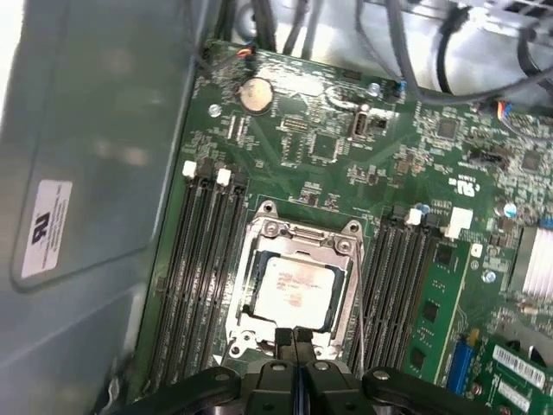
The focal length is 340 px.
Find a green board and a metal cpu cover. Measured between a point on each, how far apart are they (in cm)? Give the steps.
Green board: pixel (325, 177), depth ≈ 21.7 cm
Metal cpu cover: pixel (296, 276), depth ≈ 21.0 cm
Gap across the image ≈ 6.4 cm
Depth gap = 21.7 - 21.0 = 0.7 cm
Total distance = √(gap across the image² + depth gap²) = √(6.4² + 0.7²) = 6.4 cm
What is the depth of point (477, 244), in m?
0.22
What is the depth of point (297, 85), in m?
0.21
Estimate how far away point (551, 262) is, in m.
0.21
